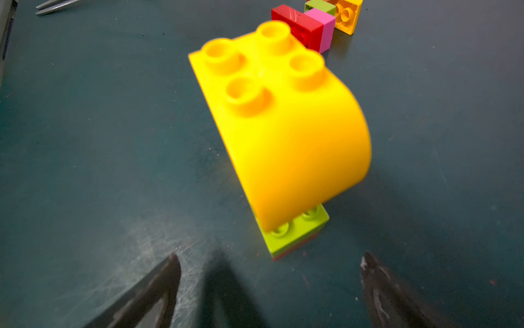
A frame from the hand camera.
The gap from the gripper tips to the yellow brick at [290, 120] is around 0.075 m.
